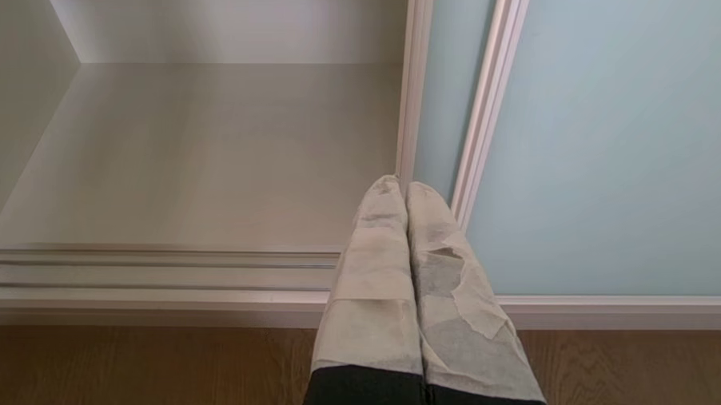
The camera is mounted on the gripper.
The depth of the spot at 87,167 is 0.895 meters.
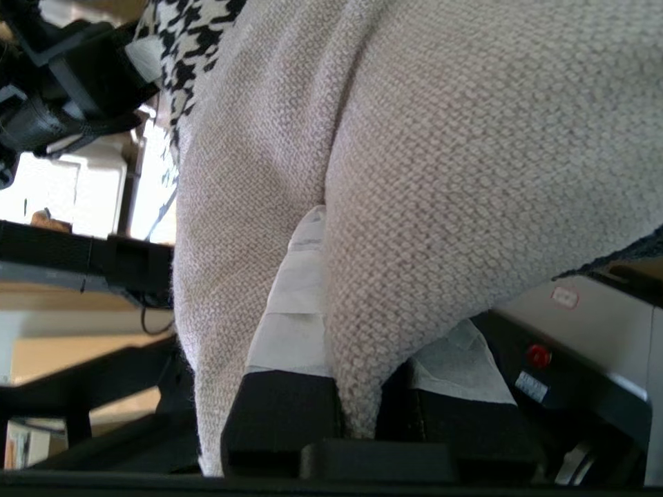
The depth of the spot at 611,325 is 0.556 meters.
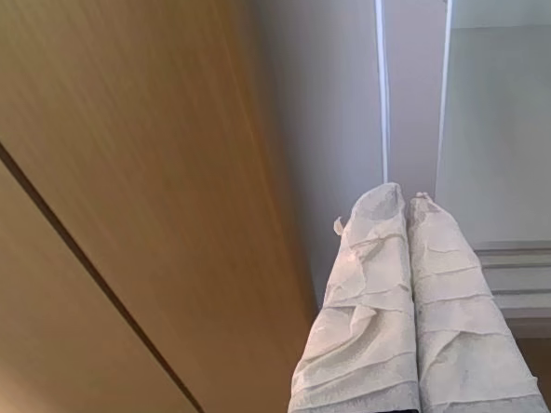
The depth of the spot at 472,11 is 1.016 meters.
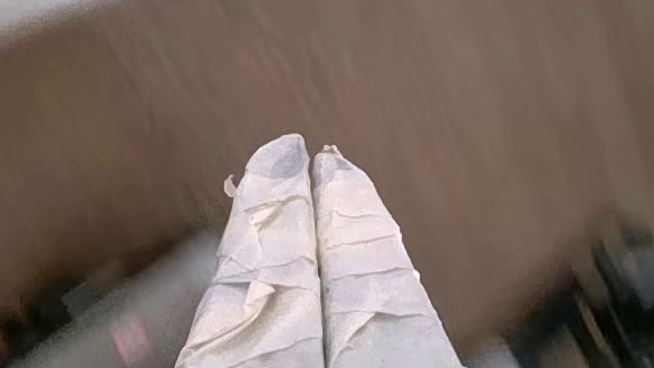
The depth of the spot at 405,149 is 1.205 meters.
